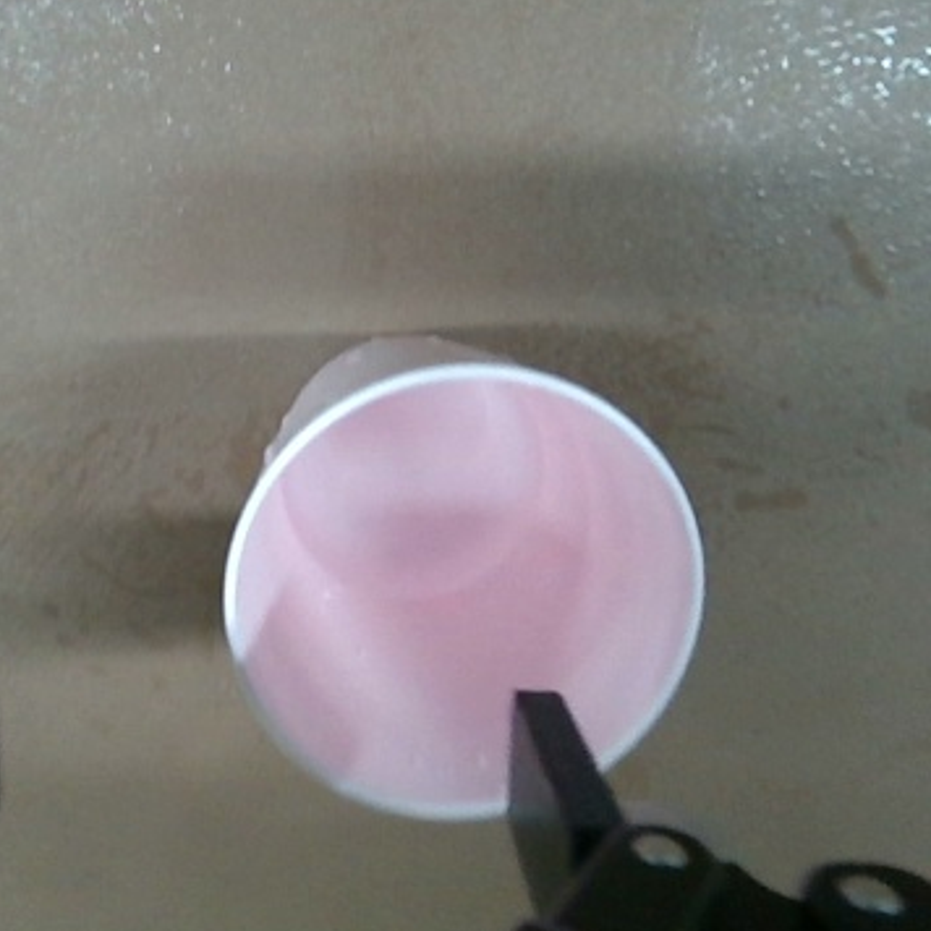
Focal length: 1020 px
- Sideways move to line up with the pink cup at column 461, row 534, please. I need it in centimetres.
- 4.4 cm right
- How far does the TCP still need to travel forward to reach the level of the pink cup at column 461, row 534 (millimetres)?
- approx. 77 mm
